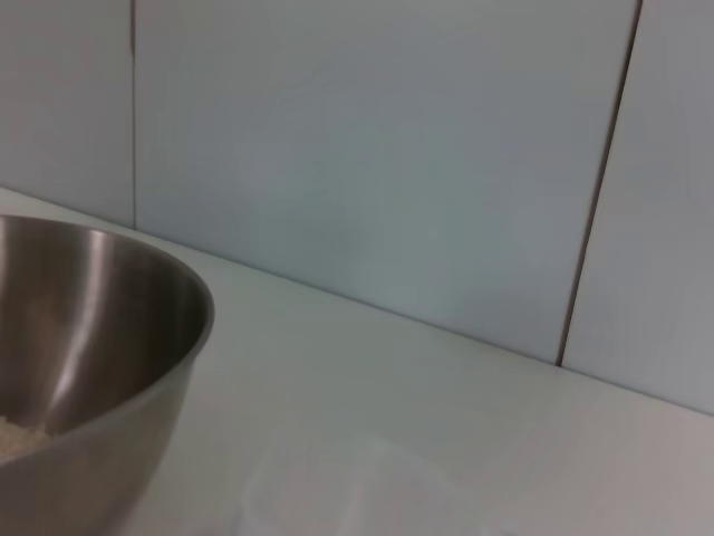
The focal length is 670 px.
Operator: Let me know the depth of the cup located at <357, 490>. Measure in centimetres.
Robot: The camera is 30.1 centimetres from the cup located at <357, 490>.
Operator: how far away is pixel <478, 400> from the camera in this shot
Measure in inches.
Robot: It's about 15.5 inches away.
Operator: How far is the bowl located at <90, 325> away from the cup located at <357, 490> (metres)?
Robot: Close to 0.140 metres.
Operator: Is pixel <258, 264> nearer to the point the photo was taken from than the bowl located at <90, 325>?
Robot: nope
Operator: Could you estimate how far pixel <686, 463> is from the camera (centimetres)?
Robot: Its depth is about 35.4 centimetres.
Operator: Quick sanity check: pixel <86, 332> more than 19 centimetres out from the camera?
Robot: yep
